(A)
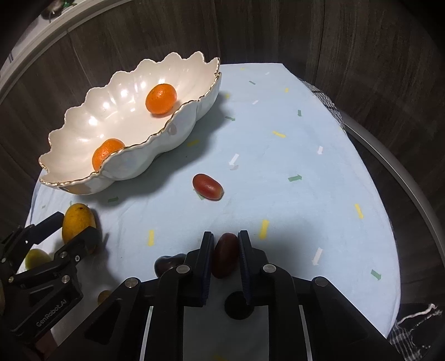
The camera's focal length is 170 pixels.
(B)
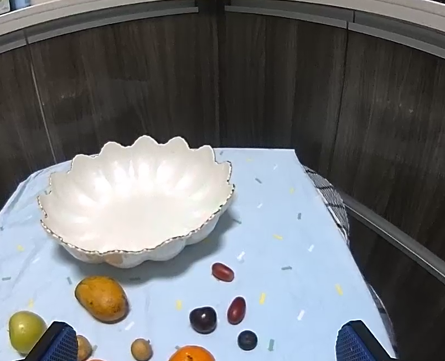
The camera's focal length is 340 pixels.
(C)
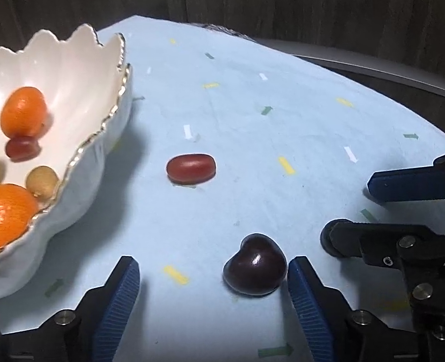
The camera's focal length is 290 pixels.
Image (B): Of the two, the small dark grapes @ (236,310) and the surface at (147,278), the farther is the surface at (147,278).
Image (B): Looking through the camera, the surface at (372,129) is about 53.2 centimetres away.
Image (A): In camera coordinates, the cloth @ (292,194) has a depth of 14.1 centimetres.
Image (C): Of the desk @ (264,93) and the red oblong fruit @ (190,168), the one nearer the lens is the red oblong fruit.
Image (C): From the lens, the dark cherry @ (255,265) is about 12.4 centimetres away.
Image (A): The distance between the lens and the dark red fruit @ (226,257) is 10.7 centimetres.
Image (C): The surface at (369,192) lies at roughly 16.7 centimetres from the camera.
